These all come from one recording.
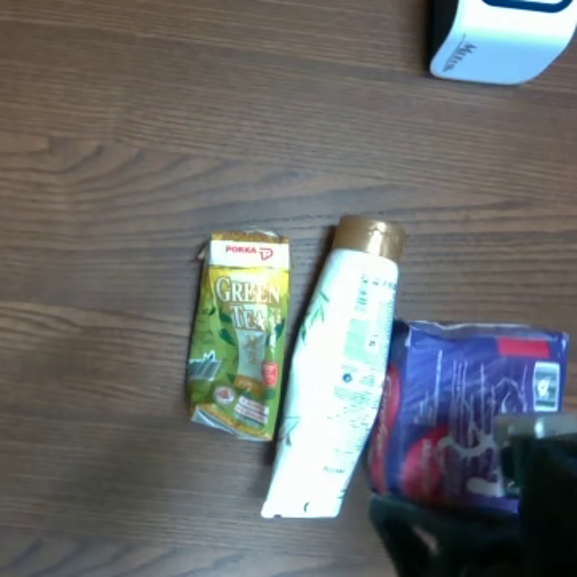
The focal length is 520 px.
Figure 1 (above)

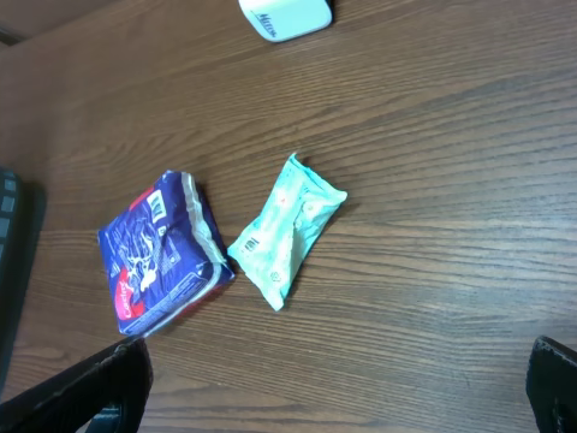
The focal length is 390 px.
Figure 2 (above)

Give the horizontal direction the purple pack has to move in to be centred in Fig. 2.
right
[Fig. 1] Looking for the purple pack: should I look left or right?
right
